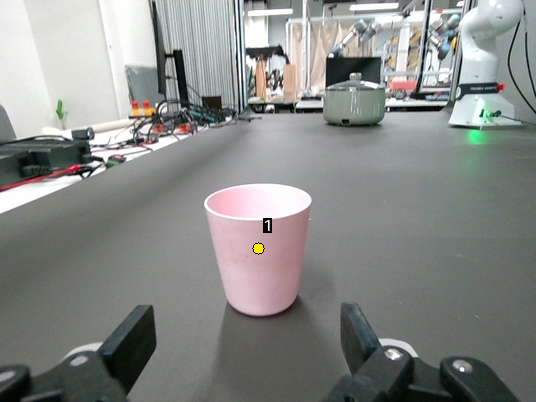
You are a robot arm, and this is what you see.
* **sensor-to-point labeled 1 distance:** 20.7 centimetres
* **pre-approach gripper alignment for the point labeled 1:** 0.2 centimetres to the right; 3.1 centimetres up
